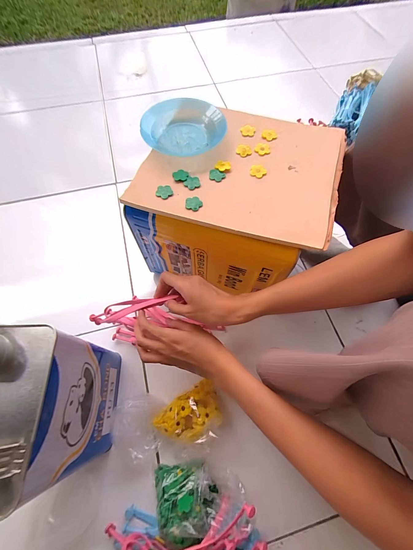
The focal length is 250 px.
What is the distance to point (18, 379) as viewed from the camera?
25.8 centimetres

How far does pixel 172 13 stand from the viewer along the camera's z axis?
6.032ft

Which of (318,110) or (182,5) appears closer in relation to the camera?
(318,110)

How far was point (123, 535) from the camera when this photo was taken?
36.5 centimetres

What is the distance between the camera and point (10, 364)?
0.264 m

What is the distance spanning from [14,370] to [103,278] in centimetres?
56.6

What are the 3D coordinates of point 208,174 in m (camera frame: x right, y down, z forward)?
(0.002, -0.147, 0.360)

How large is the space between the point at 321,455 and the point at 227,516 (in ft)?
0.693

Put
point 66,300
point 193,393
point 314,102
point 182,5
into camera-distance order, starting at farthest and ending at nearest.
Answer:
point 182,5 > point 314,102 > point 66,300 > point 193,393

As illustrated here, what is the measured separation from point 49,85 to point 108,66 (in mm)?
310

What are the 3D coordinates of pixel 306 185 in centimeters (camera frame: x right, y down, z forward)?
(14.3, -12.8, 35.3)

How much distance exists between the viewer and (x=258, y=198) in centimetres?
34.5

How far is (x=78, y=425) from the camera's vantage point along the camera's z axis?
1.029 ft

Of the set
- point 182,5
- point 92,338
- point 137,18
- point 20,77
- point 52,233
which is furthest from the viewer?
point 182,5

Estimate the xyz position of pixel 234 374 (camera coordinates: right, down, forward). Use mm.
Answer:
(34, 123, 302)

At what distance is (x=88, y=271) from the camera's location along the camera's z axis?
776mm

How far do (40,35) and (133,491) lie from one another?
219.3 centimetres

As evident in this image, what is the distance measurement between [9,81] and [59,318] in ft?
3.610

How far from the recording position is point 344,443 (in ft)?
0.792

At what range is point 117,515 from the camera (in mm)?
381

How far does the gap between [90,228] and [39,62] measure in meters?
0.907

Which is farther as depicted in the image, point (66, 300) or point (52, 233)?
point (66, 300)

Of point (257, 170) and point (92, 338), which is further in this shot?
point (92, 338)
